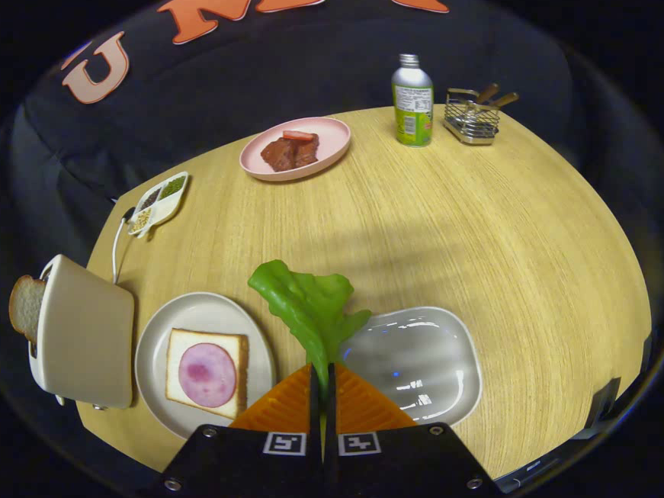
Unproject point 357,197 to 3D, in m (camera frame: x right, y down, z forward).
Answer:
(0.036, -0.083, 0.340)

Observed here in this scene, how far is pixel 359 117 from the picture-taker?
0.486 metres

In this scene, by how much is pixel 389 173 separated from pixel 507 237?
19.9cm

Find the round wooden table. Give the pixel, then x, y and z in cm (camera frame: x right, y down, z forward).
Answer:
[478, 234], at (17.8, -2.3, 26.8)

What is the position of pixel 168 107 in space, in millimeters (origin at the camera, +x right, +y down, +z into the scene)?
(-455, -478, 482)

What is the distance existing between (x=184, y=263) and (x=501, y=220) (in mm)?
456

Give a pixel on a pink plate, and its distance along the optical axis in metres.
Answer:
(325, 135), 0.449 metres

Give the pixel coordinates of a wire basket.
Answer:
(473,120)

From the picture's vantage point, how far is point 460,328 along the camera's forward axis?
7.80 inches

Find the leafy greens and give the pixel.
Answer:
(306,303)

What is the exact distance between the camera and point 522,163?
0.322m

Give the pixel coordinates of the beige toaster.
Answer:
(85, 333)

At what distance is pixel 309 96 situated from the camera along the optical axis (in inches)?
20.54

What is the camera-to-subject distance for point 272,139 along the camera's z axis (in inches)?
18.65

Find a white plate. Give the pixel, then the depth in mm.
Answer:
[196, 310], 269 mm

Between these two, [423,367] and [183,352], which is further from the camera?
[183,352]

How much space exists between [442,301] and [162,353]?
347 millimetres

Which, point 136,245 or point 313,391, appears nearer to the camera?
point 313,391

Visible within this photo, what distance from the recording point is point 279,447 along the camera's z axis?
0.055 m

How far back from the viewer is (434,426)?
63 mm

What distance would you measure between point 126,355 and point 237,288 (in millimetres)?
221

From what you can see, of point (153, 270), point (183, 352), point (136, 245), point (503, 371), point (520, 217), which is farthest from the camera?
point (136, 245)

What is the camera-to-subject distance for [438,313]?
8.36 inches
